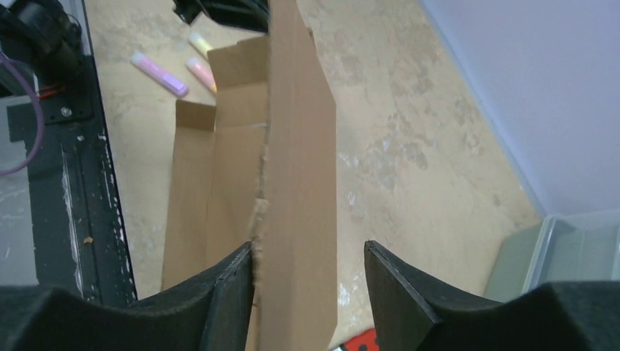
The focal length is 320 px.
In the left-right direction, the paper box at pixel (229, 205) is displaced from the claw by 127 millimeters left.
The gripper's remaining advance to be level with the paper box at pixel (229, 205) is 216 millimeters.
